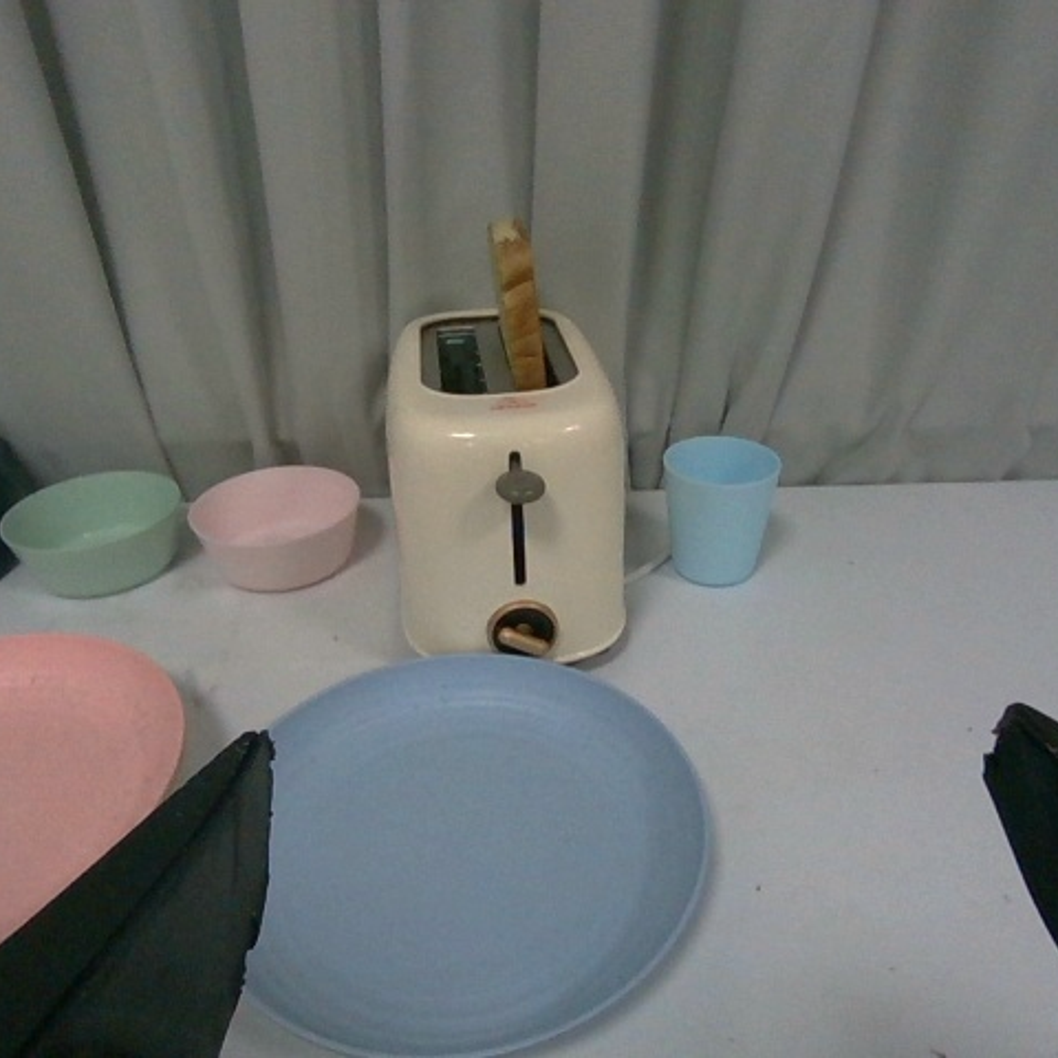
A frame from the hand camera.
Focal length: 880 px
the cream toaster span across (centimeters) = 12.7
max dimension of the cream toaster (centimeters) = 18.1
